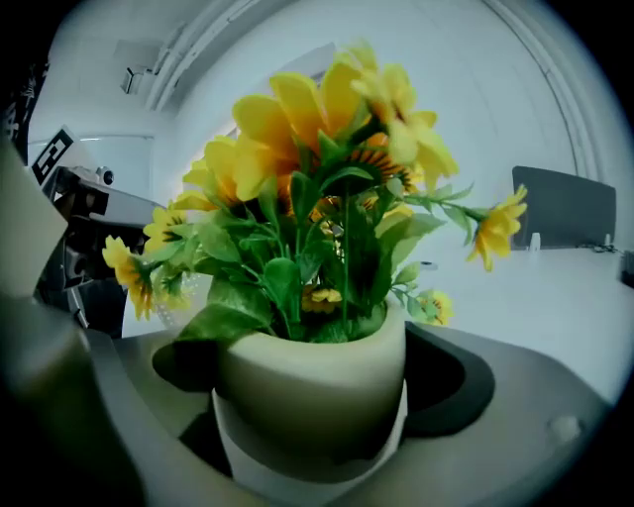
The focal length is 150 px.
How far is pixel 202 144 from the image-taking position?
3.224 ft

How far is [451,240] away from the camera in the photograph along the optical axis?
0.41 m

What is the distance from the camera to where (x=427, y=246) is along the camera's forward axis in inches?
17.58

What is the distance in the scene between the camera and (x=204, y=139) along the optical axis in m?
0.93
